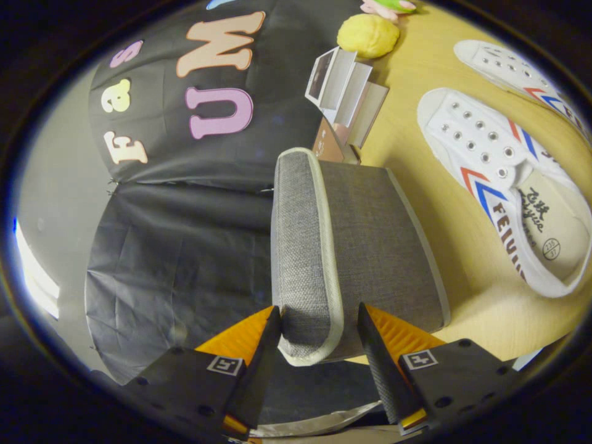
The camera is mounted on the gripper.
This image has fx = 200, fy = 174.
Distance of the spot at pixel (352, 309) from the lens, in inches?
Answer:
The spot at pixel (352, 309) sits about 5.8 inches away.
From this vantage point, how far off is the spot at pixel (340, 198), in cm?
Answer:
It's about 22.0 centimeters away.
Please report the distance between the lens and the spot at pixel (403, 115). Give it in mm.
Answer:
Approximately 258 millimeters.
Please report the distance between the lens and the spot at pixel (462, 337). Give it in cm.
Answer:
The camera is 13.0 centimeters from the spot at pixel (462, 337).
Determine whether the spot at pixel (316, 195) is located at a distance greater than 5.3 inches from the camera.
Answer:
yes
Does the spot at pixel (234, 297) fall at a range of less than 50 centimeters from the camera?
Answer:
no
